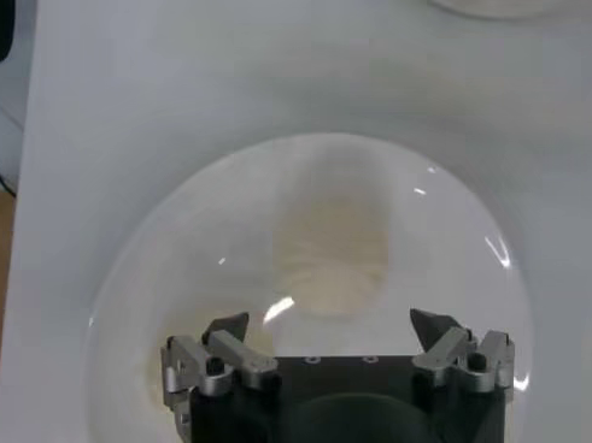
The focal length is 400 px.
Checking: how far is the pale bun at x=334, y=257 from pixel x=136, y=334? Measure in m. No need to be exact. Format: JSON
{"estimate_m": 0.14}
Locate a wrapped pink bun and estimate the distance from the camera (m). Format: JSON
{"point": null, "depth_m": null}
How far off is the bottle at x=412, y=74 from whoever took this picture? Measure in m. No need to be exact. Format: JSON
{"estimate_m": null}
